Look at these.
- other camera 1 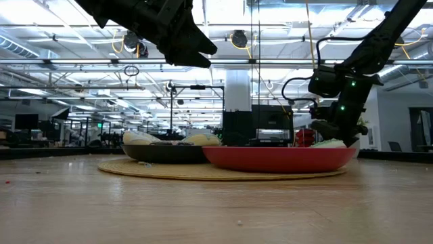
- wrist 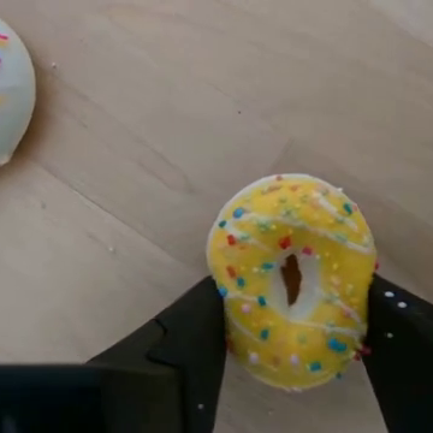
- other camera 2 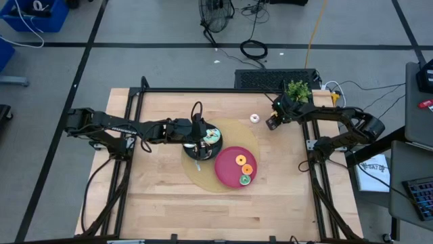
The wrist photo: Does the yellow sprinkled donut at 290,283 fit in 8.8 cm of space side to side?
Yes.
